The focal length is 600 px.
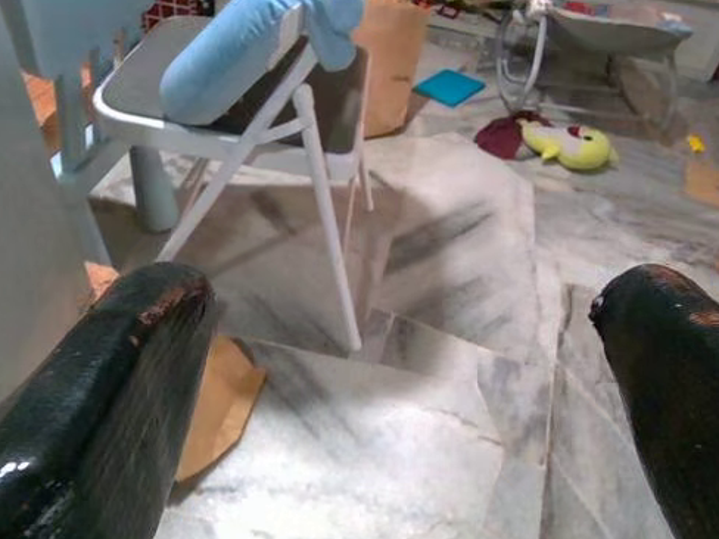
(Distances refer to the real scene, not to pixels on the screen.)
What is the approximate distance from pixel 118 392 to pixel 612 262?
1.357 metres

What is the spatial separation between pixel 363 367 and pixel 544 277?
0.457 metres

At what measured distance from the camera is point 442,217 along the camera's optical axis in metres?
1.329

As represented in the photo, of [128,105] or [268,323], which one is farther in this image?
[268,323]

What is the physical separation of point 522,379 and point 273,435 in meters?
0.439

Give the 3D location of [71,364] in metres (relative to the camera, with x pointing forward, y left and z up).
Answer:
(0.067, 0.032, -0.011)

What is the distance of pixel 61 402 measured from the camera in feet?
0.202

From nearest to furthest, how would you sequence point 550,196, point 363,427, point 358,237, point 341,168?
point 341,168, point 363,427, point 358,237, point 550,196

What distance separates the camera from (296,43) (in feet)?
2.156

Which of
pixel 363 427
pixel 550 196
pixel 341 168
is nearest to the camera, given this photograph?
pixel 341 168

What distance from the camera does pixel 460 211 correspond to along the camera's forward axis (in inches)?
53.34

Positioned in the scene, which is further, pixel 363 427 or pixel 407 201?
pixel 407 201

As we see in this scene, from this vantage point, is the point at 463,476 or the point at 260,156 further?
the point at 463,476

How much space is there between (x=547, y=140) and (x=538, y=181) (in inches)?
5.29

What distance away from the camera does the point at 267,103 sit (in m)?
0.719

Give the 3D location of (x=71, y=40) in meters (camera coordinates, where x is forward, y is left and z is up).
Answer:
(0.741, 0.363, 0.289)

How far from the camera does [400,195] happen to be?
136.7 centimetres

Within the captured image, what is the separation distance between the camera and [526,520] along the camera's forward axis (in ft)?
2.850

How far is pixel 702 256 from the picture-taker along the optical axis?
1.344 metres

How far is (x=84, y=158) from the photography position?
873 mm

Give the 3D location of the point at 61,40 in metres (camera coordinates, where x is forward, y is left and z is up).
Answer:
(0.717, 0.364, 0.280)

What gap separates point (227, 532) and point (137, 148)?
662mm

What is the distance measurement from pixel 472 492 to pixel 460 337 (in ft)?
0.947
